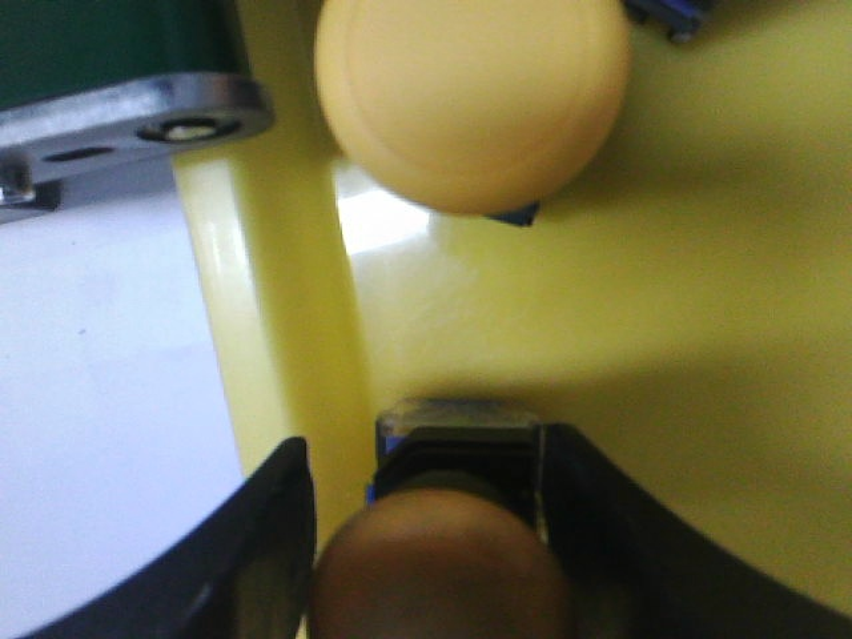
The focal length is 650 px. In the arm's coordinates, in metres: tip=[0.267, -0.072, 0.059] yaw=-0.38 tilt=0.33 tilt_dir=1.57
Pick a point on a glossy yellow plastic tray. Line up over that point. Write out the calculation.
Glossy yellow plastic tray: pixel (667, 316)
Where the gripper would land: (438, 484)
Gap right in the image ~ 0.049 m
Gap up in the image ~ 0.026 m
Image right, in the arm's axes = (cos(yaw), sin(yaw)) = (cos(-0.38), sin(-0.38)) = (0.929, -0.371)
Image up, in the arm's axes = (-sin(yaw), cos(yaw)) = (0.371, 0.929)
Move = gap right * image right + gap up * image up = 0.049 * (0.929, -0.371) + 0.026 * (0.371, 0.929) = (0.055, 0.006) m
Target = tip + move = (0.267, -0.072) + (0.055, 0.006) = (0.322, -0.066) m
Distance to move = sqrt(0.055**2 + 0.006**2) = 0.055 m
Lined up to begin with (within 0.02 m)? 0.055 >= 0.02, so no
